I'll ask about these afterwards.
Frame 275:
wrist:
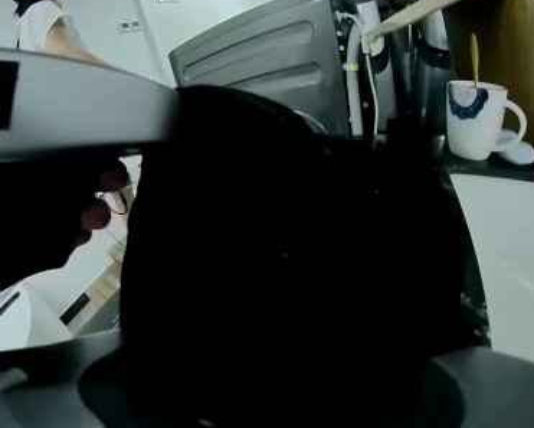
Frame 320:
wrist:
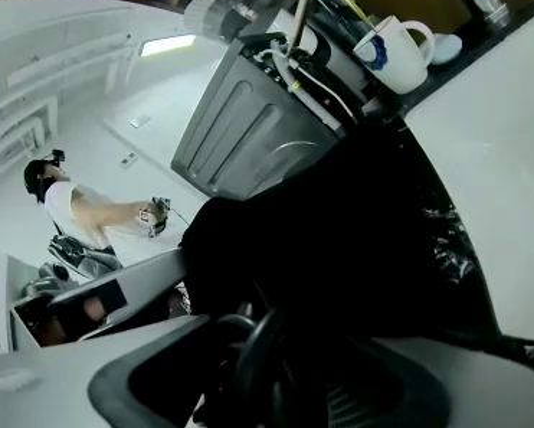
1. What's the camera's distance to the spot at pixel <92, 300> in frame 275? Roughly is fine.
4 ft.
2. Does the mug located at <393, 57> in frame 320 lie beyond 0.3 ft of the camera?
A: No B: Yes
B: Yes
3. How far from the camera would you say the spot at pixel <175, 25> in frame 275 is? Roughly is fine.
6 ft.
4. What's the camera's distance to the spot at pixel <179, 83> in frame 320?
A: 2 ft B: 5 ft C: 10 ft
C: 10 ft
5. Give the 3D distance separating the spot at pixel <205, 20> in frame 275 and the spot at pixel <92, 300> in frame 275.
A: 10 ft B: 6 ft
A: 10 ft
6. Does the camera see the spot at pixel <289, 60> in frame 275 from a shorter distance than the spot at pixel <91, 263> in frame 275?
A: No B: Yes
B: Yes
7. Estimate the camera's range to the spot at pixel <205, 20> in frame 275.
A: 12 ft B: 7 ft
B: 7 ft
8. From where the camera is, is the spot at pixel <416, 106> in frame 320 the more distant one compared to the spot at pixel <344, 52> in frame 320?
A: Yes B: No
B: No
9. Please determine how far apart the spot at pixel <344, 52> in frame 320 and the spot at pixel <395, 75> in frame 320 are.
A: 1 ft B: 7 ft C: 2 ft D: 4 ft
D: 4 ft
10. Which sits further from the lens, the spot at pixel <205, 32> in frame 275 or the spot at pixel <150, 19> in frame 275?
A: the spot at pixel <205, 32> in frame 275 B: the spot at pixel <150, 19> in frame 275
B: the spot at pixel <150, 19> in frame 275
